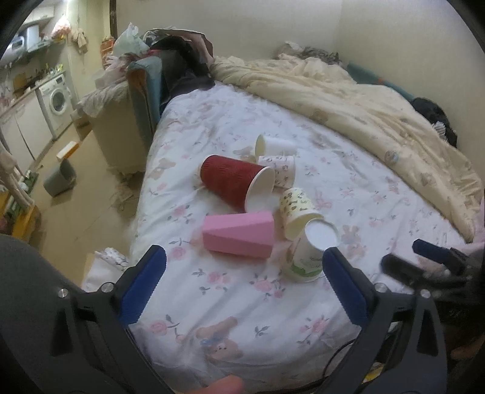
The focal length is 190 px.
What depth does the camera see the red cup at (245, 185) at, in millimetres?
279 mm
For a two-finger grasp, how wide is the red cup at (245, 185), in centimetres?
7.6 cm
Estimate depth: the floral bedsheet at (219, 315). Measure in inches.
7.7 in
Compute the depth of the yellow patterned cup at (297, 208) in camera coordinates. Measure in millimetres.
275 mm
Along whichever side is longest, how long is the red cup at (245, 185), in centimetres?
13.4 cm
